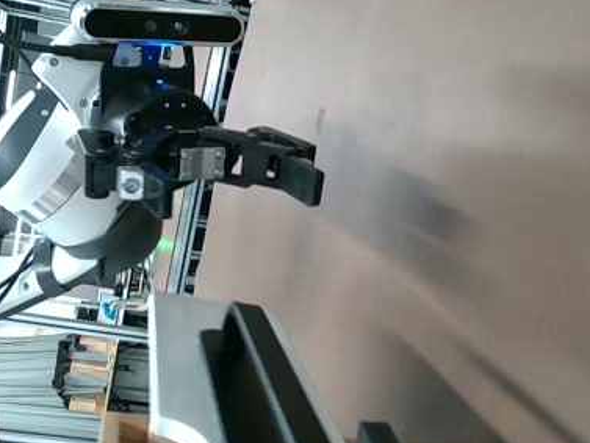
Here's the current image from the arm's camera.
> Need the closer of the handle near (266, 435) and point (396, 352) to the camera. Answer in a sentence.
Between the handle near (266, 435) and point (396, 352), the one closer to the camera is the handle near (266, 435).
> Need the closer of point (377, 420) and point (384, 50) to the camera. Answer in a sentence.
Between point (377, 420) and point (384, 50), the one closer to the camera is point (377, 420).
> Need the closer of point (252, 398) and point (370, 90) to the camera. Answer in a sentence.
Between point (252, 398) and point (370, 90), the one closer to the camera is point (252, 398).
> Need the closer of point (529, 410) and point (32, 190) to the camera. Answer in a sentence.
Between point (529, 410) and point (32, 190), the one closer to the camera is point (529, 410).
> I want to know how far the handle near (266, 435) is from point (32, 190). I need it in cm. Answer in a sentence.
The distance separating the handle near (266, 435) and point (32, 190) is roughly 27.7 centimeters.
